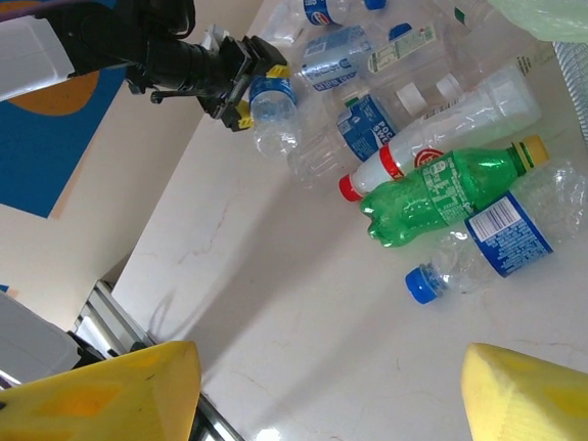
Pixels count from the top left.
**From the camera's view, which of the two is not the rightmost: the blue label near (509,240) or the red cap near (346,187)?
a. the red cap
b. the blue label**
a.

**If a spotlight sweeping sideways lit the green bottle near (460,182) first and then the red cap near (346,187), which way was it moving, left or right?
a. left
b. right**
a.

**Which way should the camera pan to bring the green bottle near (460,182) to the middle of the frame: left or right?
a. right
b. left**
a.

